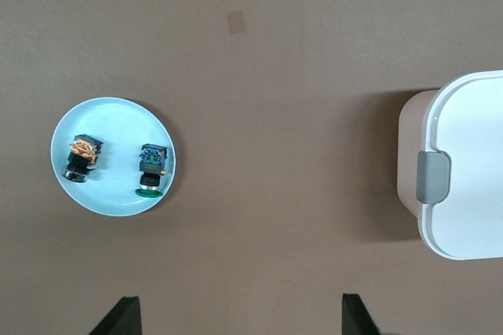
Question: Under 80cm from my fingertips to the orange switch at (82, 158)? Yes or no?
Answer: yes

